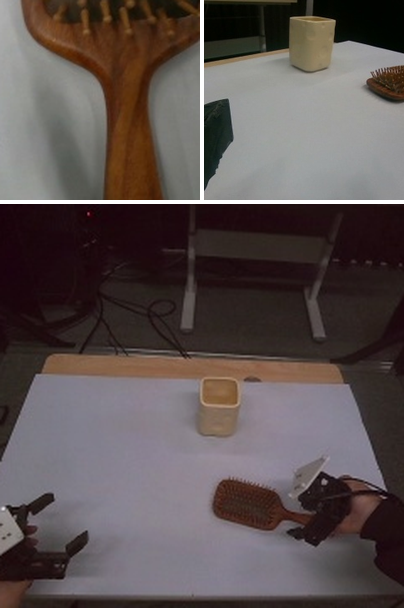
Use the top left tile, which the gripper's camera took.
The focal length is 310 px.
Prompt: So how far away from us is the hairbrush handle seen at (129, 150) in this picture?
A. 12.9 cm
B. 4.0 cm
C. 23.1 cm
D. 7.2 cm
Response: A

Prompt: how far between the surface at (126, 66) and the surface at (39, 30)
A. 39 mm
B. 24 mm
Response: A

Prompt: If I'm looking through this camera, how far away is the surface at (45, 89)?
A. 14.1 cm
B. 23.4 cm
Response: A

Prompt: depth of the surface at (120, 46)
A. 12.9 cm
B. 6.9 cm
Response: A

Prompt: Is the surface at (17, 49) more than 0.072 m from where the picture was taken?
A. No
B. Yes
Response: B

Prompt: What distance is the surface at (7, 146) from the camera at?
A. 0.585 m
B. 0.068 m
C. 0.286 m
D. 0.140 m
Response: D

